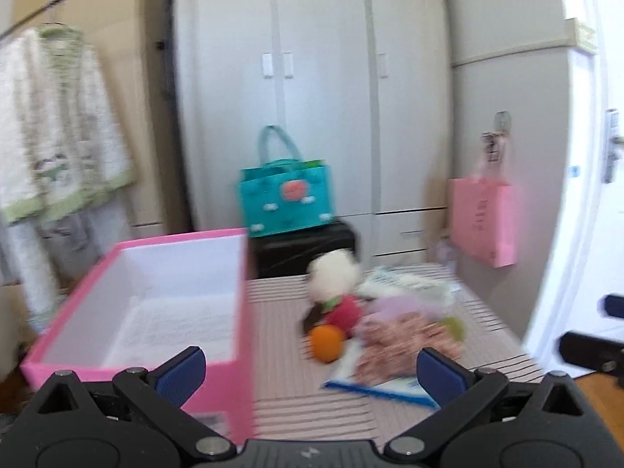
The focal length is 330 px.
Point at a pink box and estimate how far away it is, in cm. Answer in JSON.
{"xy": [159, 296], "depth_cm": 49.2}
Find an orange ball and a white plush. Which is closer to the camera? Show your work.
Orange ball: pixel (327, 338), depth ≈ 36.6 cm
White plush: pixel (334, 272), depth ≈ 45.0 cm
Depths: 36.6 < 45.0
Answer: orange ball
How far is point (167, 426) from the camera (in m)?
0.07
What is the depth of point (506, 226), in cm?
88.4
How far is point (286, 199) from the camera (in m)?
1.02
